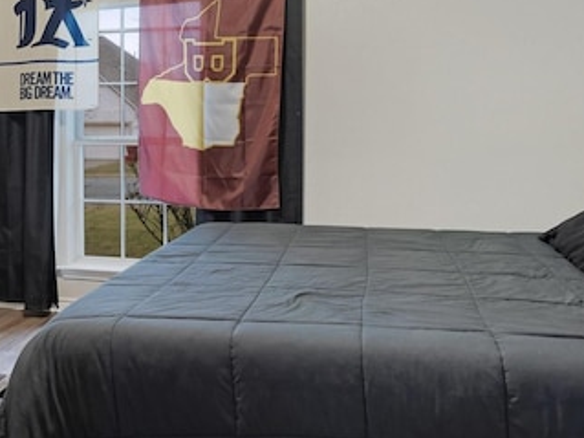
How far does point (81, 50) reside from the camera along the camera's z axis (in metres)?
3.65

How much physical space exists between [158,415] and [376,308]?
22.6 inches

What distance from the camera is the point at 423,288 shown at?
1.87 metres

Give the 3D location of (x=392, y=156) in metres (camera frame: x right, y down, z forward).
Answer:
(0.54, -0.35, 3.58)

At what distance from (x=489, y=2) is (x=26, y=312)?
3.18 m

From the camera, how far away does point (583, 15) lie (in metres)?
3.36

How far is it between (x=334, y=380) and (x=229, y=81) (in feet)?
8.04

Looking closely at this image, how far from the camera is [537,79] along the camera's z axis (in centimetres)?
343

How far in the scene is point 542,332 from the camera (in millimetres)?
1512

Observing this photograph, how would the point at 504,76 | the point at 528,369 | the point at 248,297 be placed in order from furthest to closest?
the point at 504,76
the point at 248,297
the point at 528,369

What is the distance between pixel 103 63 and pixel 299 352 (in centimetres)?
307

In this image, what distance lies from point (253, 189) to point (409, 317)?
2121 mm

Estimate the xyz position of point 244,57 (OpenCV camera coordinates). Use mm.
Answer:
(-267, -902, 3525)

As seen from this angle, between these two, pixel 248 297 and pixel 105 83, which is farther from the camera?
pixel 105 83

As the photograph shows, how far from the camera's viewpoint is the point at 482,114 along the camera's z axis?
3495 millimetres

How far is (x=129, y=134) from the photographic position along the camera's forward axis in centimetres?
398

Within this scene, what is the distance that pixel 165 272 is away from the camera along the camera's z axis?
1.98m

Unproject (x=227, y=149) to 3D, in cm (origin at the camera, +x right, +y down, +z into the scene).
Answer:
(-36, -40, 360)

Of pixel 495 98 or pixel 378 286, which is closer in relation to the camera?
pixel 378 286

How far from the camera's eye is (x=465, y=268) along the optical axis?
2132 millimetres

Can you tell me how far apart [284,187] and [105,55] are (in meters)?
1.46

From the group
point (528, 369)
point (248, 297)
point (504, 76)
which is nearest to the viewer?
point (528, 369)

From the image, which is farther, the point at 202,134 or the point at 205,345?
the point at 202,134
